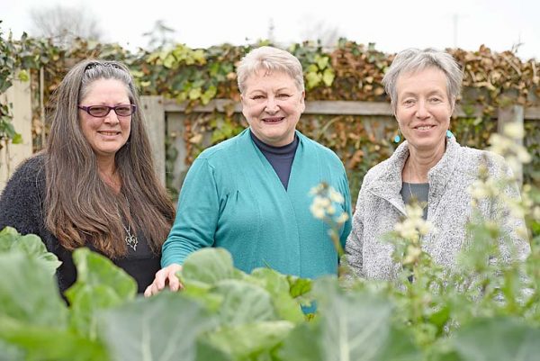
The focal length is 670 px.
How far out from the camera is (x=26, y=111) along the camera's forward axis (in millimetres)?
5855

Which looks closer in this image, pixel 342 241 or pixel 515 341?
pixel 515 341

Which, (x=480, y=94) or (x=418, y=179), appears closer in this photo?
(x=418, y=179)

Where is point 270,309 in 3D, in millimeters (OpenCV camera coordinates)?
(1, 165, 858)

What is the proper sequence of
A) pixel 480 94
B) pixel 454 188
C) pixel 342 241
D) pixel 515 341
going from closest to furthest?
1. pixel 515 341
2. pixel 454 188
3. pixel 342 241
4. pixel 480 94

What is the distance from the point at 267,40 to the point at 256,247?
3789 mm

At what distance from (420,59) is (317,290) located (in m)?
2.02

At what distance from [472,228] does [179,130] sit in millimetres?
5400

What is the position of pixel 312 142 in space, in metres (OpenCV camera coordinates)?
(0.19, -0.17, 3.03)

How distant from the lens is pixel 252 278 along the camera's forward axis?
1.02 meters

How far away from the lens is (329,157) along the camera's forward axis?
9.84 feet

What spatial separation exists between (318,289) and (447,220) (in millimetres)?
1816

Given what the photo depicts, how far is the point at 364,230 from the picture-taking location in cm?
269

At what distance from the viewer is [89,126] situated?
275 cm

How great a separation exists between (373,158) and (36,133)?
121 inches

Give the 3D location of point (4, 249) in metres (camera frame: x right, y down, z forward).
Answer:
(-0.53, 0.14, 1.32)

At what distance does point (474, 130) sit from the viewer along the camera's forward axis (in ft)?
20.8

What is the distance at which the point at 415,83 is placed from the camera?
8.39 feet

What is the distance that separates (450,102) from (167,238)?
4.11 feet

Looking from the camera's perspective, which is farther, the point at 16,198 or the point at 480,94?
the point at 480,94

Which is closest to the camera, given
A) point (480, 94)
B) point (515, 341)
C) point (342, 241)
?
point (515, 341)

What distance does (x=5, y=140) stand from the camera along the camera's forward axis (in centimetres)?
488

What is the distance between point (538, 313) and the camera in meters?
0.95
